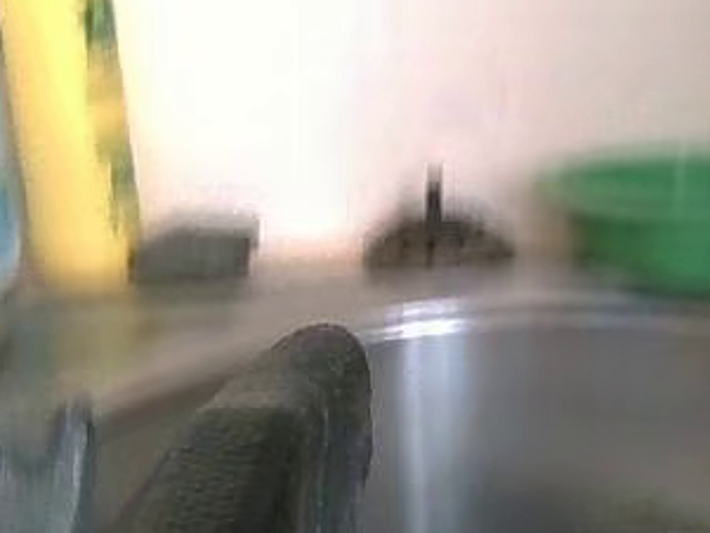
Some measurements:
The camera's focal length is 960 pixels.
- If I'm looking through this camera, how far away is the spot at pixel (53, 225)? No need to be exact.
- 436 mm
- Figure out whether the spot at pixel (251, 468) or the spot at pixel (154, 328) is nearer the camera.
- the spot at pixel (251, 468)
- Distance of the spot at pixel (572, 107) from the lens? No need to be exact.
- 478 mm
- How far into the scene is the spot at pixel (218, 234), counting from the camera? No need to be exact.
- 469 mm
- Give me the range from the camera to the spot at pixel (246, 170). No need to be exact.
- 479 mm
